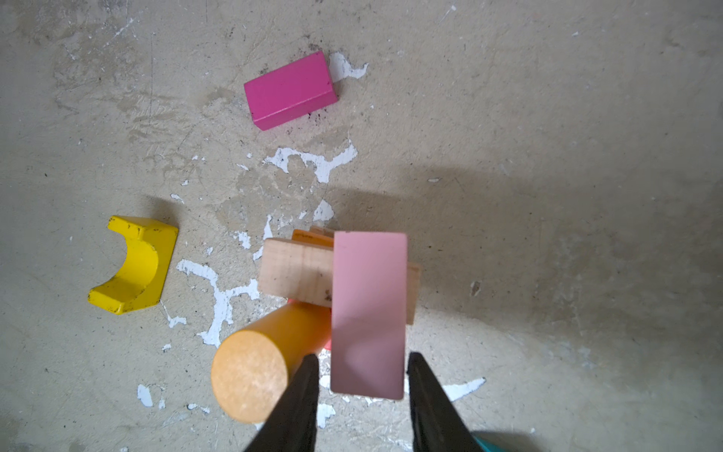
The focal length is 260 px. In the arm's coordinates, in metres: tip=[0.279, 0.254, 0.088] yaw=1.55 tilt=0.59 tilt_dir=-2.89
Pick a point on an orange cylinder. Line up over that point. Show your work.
Orange cylinder: at (257, 360)
Spot straight below the gripper: (358, 370)
Error right in the image ≈ -0.033 m
Error up in the image ≈ 0.006 m
Image right, in the arm's axes = (cos(yaw), sin(yaw)) = (cos(1.55), sin(1.55)) = (0.021, 1.000)
Image up, in the arm's axes = (-sin(yaw), cos(yaw)) = (-1.000, 0.021)
Move = error right * image right + error up * image up = -0.033 * (0.021, 1.000) + 0.006 * (-1.000, 0.021) = (-0.007, -0.033) m
Goal = tip + move = (0.279, 0.254) + (-0.007, -0.033) = (0.272, 0.221) m
Length of the move = sqrt((-0.007)^2 + (-0.033)^2) = 0.034 m
Lined up before moving (within 0.02 m)? 0.034 >= 0.02, so no
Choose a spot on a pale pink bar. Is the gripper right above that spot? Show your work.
Pale pink bar: at (370, 255)
Spot straight below the gripper: (358, 370)
Error right in the image ≈ 0.004 m
Error up in the image ≈ 0.040 m
Image right, in the arm's axes = (cos(yaw), sin(yaw)) = (cos(1.55), sin(1.55)) = (0.021, 1.000)
Image up, in the arm's axes = (-sin(yaw), cos(yaw)) = (-1.000, 0.021)
Move = error right * image right + error up * image up = 0.004 * (0.021, 1.000) + 0.040 * (-1.000, 0.021) = (-0.040, 0.005) m
Goal = tip + move = (0.279, 0.254) + (-0.040, 0.005) = (0.239, 0.259) m
Length of the move = sqrt((-0.040)^2 + 0.005^2) = 0.040 m
Lined up (within 0.02 m)? 0.040 >= 0.02, so no
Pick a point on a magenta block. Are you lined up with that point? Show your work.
Magenta block: at (295, 90)
Spot straight below the gripper: (358, 370)
Error right in the image ≈ -0.054 m
Error up in the image ≈ 0.143 m
Image right, in the arm's axes = (cos(yaw), sin(yaw)) = (cos(1.55), sin(1.55)) = (0.021, 1.000)
Image up, in the arm's axes = (-sin(yaw), cos(yaw)) = (-1.000, 0.021)
Move = error right * image right + error up * image up = -0.054 * (0.021, 1.000) + 0.143 * (-1.000, 0.021) = (-0.144, -0.051) m
Goal = tip + move = (0.279, 0.254) + (-0.144, -0.051) = (0.135, 0.203) m
Length of the move = sqrt((-0.144)^2 + (-0.051)^2) = 0.153 m
Lined up (within 0.02 m)? 0.153 >= 0.02, so no
